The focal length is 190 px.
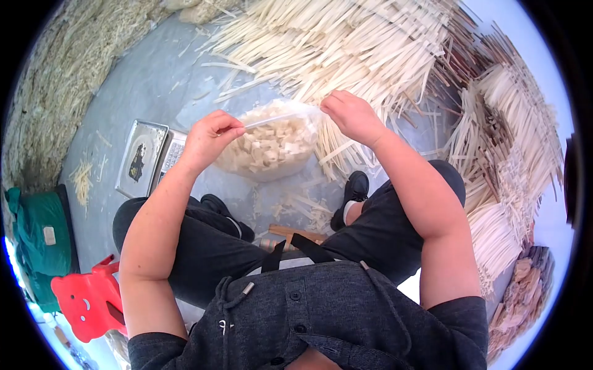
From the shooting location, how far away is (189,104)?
735 millimetres

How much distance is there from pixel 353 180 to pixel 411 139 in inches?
16.37

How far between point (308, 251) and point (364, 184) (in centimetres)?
44.1

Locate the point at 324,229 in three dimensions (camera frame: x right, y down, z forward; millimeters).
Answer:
(133, 188, 715)

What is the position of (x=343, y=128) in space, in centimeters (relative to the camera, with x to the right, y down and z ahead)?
(9.8, -9.7, 32.8)

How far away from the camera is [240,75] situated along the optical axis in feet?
2.471

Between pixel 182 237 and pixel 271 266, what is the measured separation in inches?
7.43

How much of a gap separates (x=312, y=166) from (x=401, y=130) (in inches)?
19.18

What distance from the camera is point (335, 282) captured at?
19.5 cm

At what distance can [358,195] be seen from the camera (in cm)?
65.3

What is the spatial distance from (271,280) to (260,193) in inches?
20.34

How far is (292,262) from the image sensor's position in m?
0.328

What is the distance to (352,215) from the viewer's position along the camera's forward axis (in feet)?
1.960

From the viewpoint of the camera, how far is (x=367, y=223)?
36.5 centimetres

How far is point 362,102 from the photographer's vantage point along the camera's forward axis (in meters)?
0.306

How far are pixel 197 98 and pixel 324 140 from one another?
1.971ft

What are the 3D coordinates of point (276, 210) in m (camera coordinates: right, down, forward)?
(-0.051, 0.109, 0.713)

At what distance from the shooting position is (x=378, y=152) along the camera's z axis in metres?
0.310
